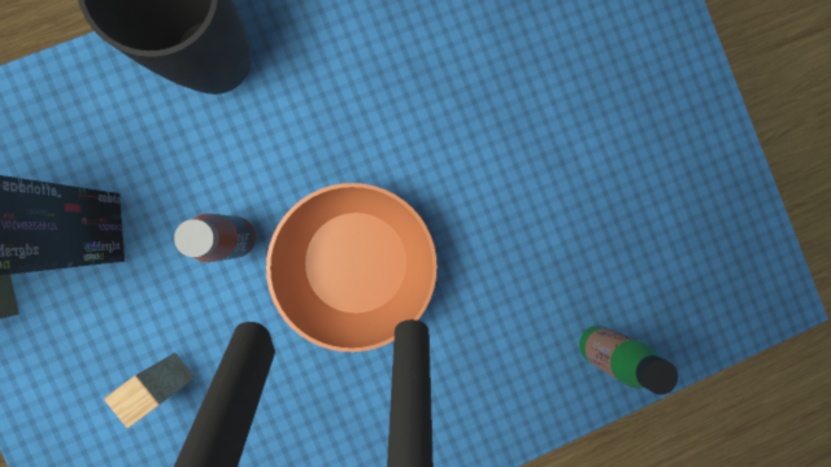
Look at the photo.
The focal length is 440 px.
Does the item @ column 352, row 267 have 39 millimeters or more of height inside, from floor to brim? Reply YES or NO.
YES

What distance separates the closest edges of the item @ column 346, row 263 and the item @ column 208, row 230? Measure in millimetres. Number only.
29

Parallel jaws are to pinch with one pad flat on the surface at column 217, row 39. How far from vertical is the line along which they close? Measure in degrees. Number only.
89

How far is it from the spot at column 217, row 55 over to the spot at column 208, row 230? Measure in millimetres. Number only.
144

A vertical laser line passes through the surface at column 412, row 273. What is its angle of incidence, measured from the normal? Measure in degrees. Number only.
62

